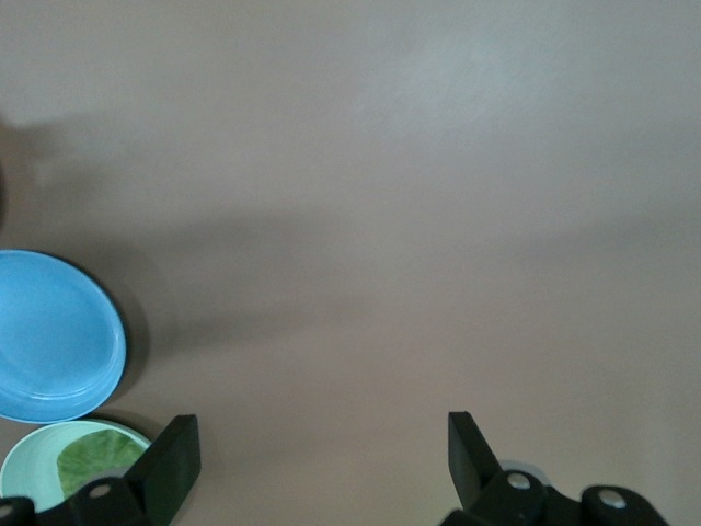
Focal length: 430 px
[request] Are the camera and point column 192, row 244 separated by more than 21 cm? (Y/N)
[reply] Y
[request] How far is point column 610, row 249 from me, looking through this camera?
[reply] roughly 46.4 cm
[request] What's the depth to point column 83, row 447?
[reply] roughly 49.5 cm
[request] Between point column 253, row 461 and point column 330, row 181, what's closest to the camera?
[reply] point column 330, row 181
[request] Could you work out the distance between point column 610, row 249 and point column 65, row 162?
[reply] roughly 58.2 cm
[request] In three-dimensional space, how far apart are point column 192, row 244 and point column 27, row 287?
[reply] roughly 18.5 cm
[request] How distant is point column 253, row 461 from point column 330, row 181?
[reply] roughly 35.1 cm
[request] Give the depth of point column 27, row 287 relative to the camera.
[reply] roughly 45.1 cm
